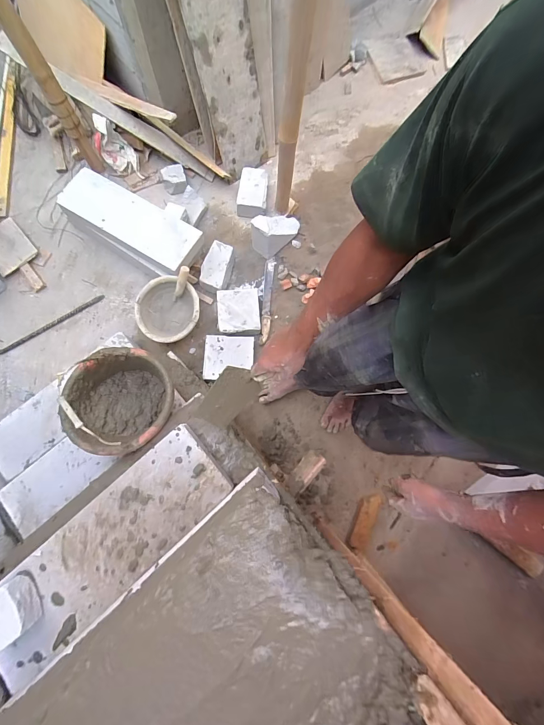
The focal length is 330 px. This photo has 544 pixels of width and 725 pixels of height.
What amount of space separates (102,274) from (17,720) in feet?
4.738

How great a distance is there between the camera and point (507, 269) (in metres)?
0.262

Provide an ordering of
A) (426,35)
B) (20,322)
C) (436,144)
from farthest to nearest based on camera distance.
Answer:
1. (426,35)
2. (20,322)
3. (436,144)

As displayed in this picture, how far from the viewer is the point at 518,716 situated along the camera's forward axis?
1.361m

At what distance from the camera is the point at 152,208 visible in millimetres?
1317

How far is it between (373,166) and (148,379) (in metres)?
0.914

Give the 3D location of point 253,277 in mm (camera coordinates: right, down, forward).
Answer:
(-103, -421, 1552)

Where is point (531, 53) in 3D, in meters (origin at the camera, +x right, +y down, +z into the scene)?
(0.147, -0.179, 0.190)

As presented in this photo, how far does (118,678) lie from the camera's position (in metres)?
0.566

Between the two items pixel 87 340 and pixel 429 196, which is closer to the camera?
pixel 429 196

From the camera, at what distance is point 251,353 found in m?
1.379

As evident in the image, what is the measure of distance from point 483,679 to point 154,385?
1.616 m

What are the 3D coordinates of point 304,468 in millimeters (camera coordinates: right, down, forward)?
(87, 312, 1050)

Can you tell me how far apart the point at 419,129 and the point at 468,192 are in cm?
8.2

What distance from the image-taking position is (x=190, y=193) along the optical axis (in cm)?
150.2

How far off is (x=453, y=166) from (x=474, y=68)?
61mm

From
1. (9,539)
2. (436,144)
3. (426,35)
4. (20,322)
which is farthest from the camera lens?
(426,35)

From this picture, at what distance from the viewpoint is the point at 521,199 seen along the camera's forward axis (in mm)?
226

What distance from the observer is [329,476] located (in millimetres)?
1397

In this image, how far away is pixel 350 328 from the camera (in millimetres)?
672

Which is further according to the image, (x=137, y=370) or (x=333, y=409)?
(x=333, y=409)

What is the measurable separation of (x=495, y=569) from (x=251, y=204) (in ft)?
6.124
